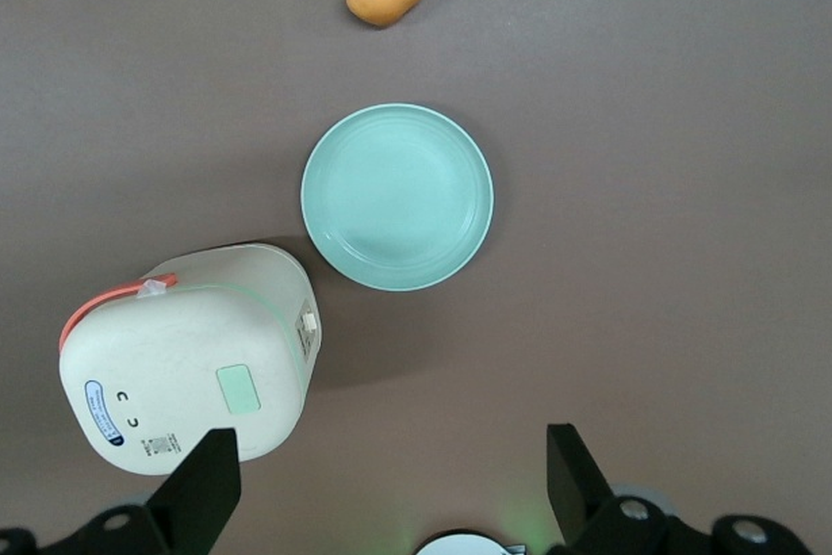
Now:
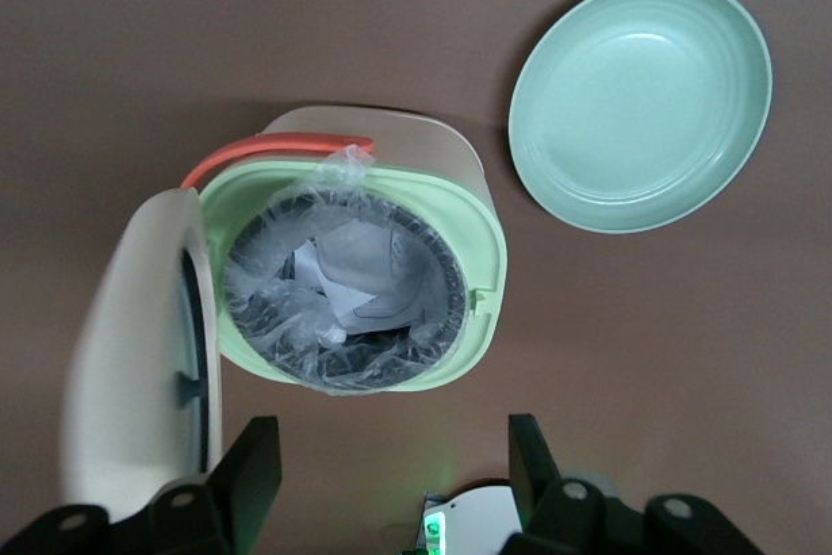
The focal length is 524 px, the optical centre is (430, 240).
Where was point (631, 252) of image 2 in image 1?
[456, 298]
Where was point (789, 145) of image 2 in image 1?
[533, 184]
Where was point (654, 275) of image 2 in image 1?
[484, 311]
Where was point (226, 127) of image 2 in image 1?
hidden
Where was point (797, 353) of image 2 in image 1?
[642, 344]
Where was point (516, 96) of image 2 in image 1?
[305, 211]
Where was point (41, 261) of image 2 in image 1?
[18, 430]
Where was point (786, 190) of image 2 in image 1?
[550, 216]
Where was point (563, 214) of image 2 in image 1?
[381, 284]
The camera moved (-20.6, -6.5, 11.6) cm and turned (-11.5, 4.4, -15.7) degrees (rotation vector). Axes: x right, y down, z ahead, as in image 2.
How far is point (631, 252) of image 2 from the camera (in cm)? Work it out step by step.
Same point in image 1: (456, 298)
Lens distortion: small
Without the rotation = (456, 298) rotated by (11.5, -4.4, 15.7) degrees = (414, 193)
Shift in x = 414 - 631 = -217 px
Pixels from centre = 414 - 430 = -16 px
Depth = (focal length * move right - pixels from centre * move ahead) / shift = (524 * (-20.6) - (-16) * 11.6) / (-217) = (-10794.4 - (-185.6)) / (-217) = -10608.8 / (-217) = 48.9 cm
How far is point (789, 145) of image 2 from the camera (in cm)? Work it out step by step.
Same point in image 1: (533, 184)
Lens distortion: small
Without the rotation = (533, 184) rotated by (11.5, -4.4, 15.7) degrees = (521, 102)
Shift in x = 521 - 789 = -268 px
Pixels from centre = 521 - 430 = 91 px
Depth = (focal length * move right - pixels from centre * move ahead) / shift = (524 * (-20.6) - 91 * 11.6) / (-268) = (-10794.4 - 1055.6) / (-268) = -11850 / (-268) = 44.2 cm
